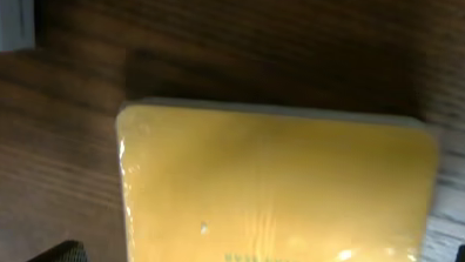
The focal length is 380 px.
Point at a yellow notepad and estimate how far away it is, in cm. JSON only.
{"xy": [277, 193], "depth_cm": 9.8}
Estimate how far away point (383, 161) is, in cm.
9.3
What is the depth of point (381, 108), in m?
0.102
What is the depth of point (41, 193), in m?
0.123
